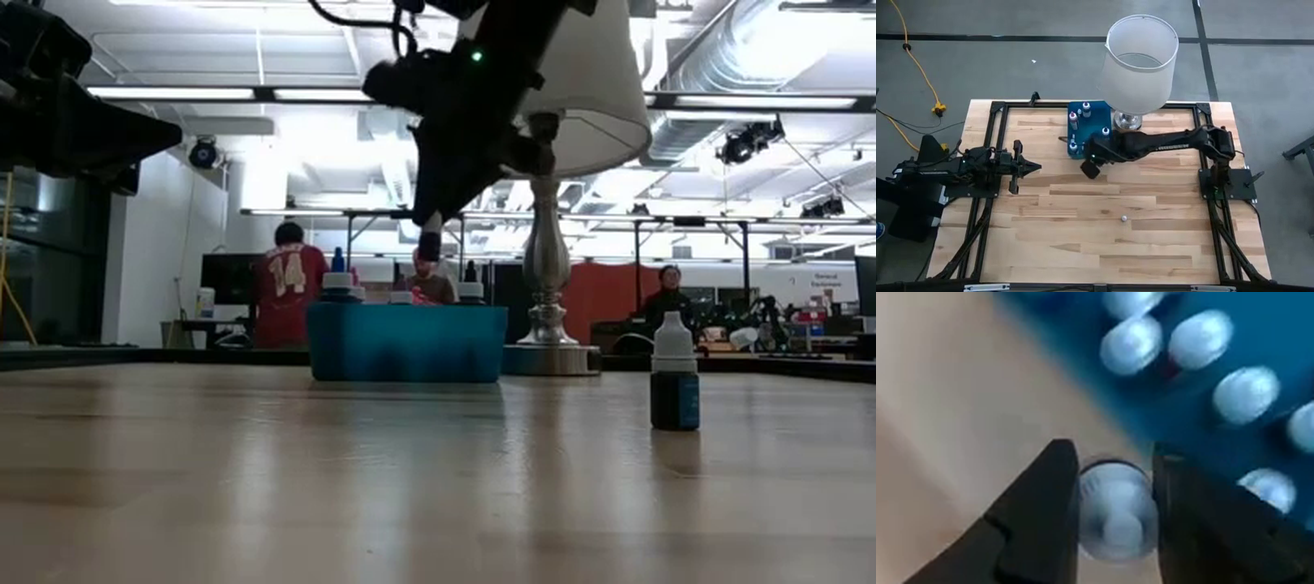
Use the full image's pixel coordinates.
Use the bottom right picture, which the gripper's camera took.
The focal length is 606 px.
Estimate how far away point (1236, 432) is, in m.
0.24
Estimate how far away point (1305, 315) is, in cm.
25.6
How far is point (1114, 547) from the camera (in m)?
0.10
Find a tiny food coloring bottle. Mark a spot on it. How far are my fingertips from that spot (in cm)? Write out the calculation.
Where the fingertips would meet: at (1119, 465), depth ≈ 10.9 cm
Tiny food coloring bottle: at (1112, 510), depth ≈ 10.5 cm
Ahead = object depth - fingertip depth = 10.5 - 10.9 = -0.4 cm
Right of the fingertips ≈ -0.1 cm
Down from the fingertips ≈ 0.7 cm
Distance = √(ahead² + right² + down²) = √((-0.4)² + (-0.1)² + 0.7²) = 0.8 cm
